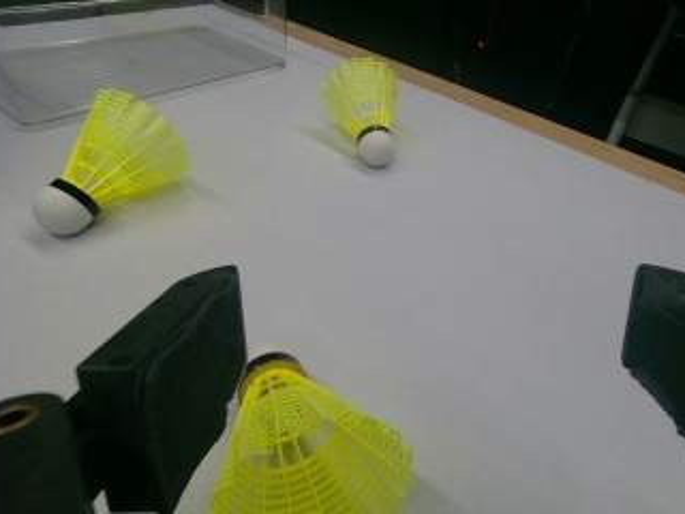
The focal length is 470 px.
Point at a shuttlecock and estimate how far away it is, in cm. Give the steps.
Position in the image: (131, 157)
Opposite edges: (91, 221), (154, 112)
Size in pixels = √((154 - 91)² + (221 - 112)²) = 126 px
Actual size ≈ 7.3 cm
Distance = focal length · actual size / size in pixels = 470 · 7.3 / 126 = 27.2 cm
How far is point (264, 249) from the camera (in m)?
0.269
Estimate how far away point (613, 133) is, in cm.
161.1
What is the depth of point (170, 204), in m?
0.289
